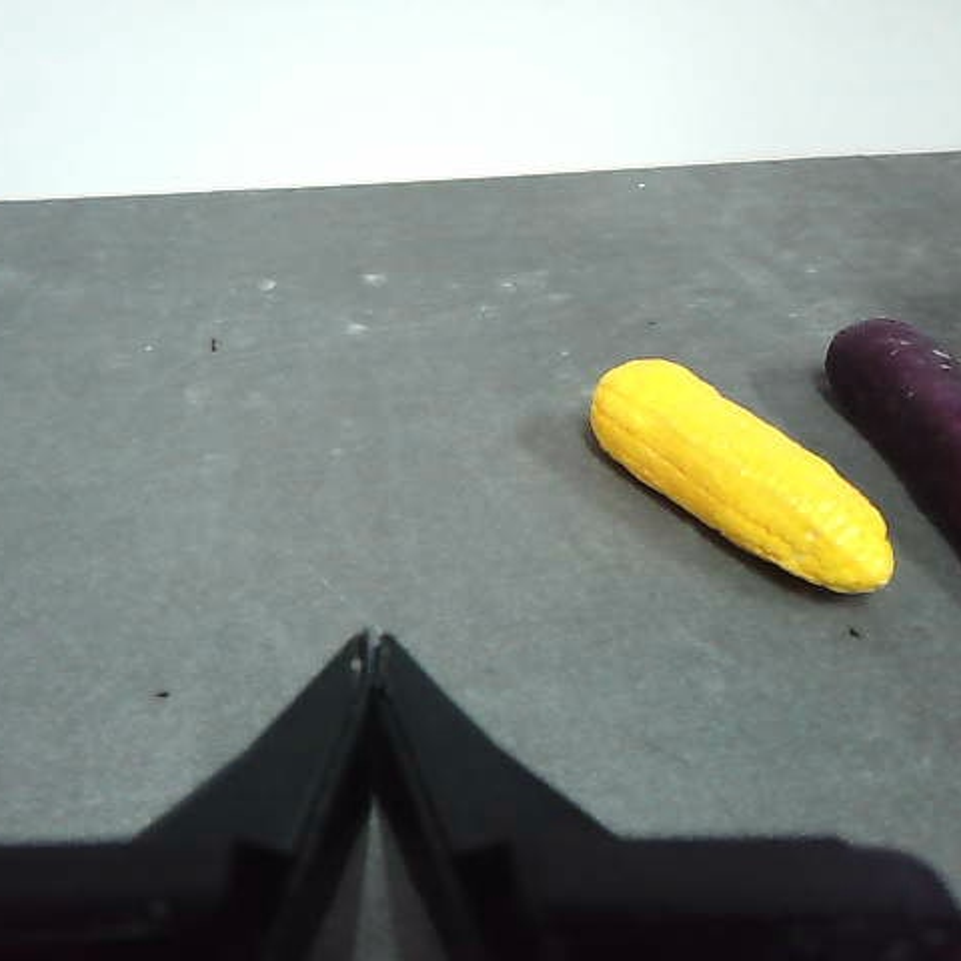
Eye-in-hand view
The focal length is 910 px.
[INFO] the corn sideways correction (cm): 12.7 to the right
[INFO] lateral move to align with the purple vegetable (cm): 21.2 to the right
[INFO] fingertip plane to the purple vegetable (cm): 22.4
